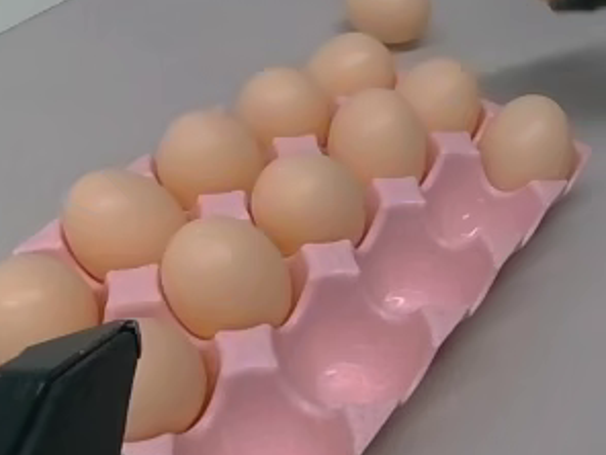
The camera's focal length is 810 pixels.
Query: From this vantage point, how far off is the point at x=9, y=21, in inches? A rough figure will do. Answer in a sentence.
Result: The point at x=9, y=21 is at a depth of 17 inches.
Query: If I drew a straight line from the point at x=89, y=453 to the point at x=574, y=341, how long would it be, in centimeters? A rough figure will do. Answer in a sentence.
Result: The estimated distance from the point at x=574, y=341 to the point at x=89, y=453 is 24 centimeters.
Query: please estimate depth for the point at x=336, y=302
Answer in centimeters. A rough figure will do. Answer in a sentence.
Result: The depth of the point at x=336, y=302 is 26 centimeters.
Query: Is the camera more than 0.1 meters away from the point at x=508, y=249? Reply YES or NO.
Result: YES
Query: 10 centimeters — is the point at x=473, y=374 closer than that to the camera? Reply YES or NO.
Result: NO
